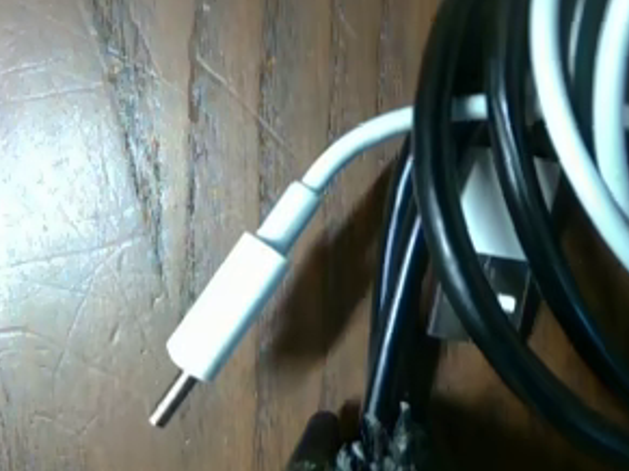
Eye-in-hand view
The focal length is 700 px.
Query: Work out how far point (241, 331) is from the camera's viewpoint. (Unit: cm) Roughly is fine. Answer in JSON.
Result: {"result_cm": 9}
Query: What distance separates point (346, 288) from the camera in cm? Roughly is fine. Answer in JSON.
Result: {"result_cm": 10}
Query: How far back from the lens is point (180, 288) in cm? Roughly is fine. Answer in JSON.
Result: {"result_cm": 10}
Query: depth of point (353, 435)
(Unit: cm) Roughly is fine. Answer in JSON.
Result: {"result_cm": 10}
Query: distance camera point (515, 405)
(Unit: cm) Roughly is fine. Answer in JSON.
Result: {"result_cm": 10}
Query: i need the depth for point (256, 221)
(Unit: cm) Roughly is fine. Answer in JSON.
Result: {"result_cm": 10}
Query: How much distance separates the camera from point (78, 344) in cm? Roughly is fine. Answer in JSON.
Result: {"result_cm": 10}
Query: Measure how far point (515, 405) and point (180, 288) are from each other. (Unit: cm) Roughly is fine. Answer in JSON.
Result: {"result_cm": 5}
